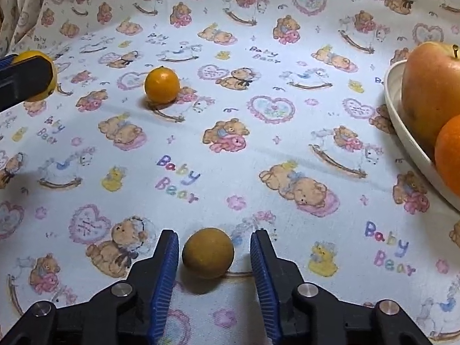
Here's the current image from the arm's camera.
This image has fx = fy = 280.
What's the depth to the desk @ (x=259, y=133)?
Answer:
approximately 7.3 inches
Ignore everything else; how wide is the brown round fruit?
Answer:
approximately 0.9 inches
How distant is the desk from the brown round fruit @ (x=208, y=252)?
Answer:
approximately 3.9 inches
